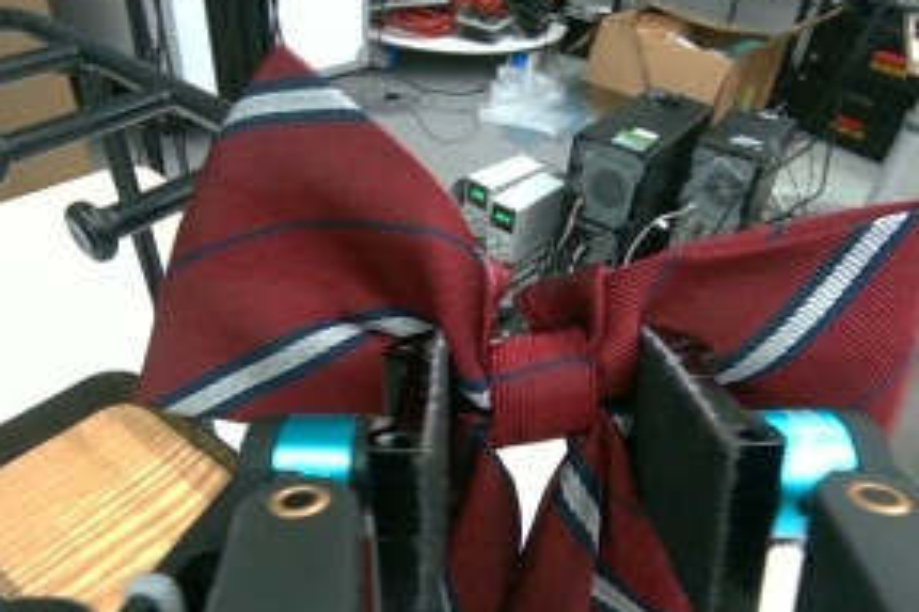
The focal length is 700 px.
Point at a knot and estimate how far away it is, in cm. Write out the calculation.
Position in the image: (542, 379)
Endpoints: (490, 394), (595, 378)
Apparent span = √((595 - 490)² + (394 - 378)²) = 106 px
Real span ≈ 1.4 cm
Depth = focal length × real span / apparent span = 700 × 1.4 / 106 = 9.2 cm
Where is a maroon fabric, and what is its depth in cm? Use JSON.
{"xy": [328, 261], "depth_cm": 10.1}
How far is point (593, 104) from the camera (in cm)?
252.7
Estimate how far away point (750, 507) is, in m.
0.07
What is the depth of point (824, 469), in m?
0.07
